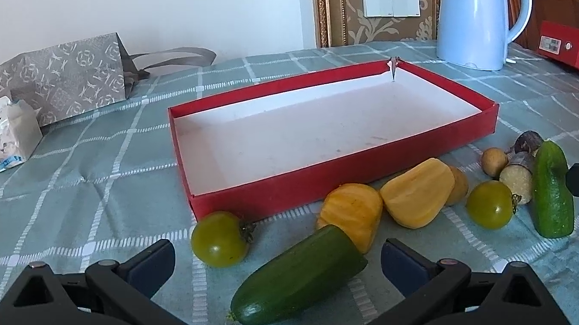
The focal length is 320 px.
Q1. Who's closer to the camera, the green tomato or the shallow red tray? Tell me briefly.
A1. The nearer one is the green tomato.

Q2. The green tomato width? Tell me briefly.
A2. Maybe 3.5 cm.

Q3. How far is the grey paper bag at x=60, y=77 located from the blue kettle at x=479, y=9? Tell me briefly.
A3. My estimate is 75.8 cm.

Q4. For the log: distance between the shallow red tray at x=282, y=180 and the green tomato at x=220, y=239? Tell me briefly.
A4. ~5.8 cm

